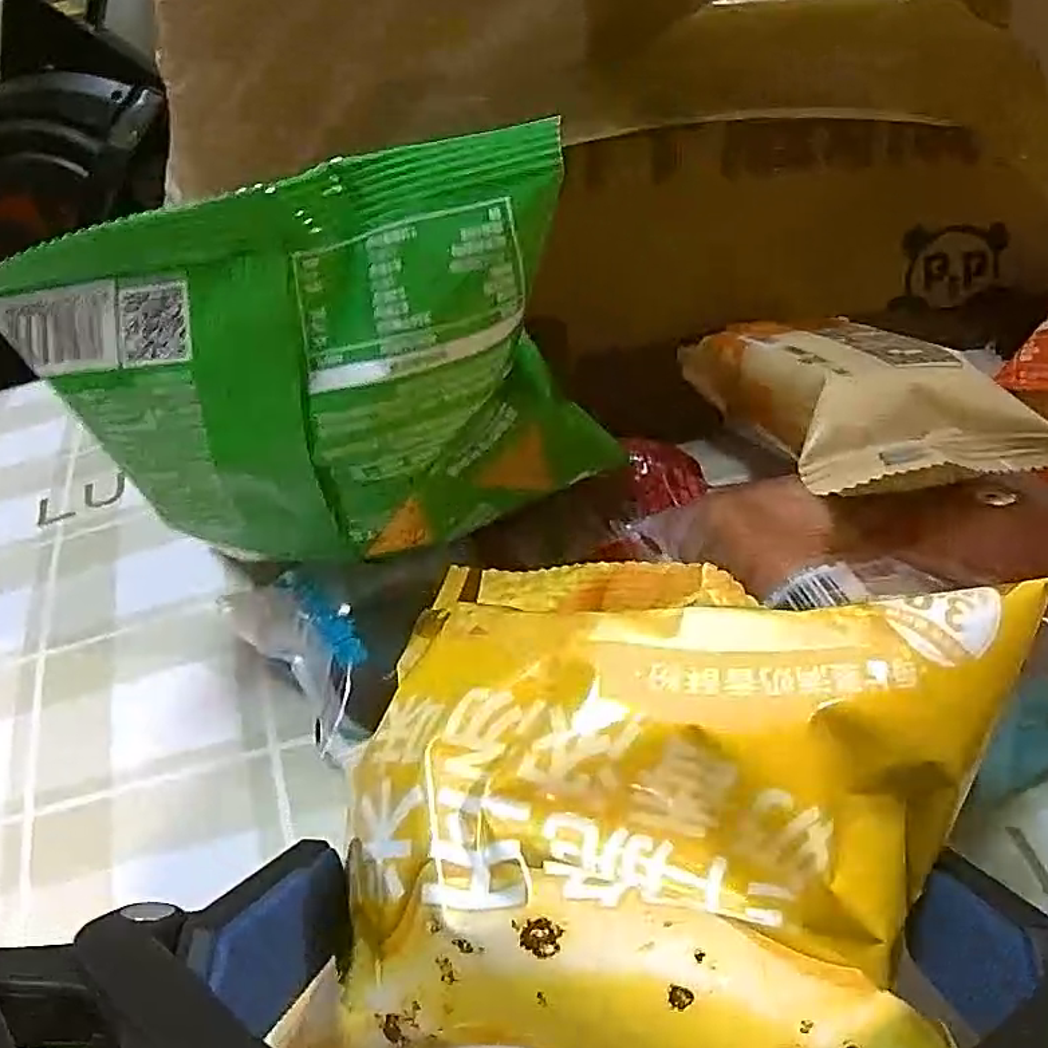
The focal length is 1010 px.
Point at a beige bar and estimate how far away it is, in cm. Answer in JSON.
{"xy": [883, 414], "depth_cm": 20.9}
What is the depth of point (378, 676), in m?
0.227
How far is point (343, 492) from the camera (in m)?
0.213
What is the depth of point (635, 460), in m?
0.283
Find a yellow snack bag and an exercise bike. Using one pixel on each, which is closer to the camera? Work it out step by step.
Yellow snack bag: at (682, 816), depth ≈ 12.0 cm
Exercise bike: at (39, 119), depth ≈ 94.7 cm
Compare the depths: 12.0 < 94.7
Answer: yellow snack bag
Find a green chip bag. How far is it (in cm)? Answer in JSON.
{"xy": [307, 361], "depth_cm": 18.6}
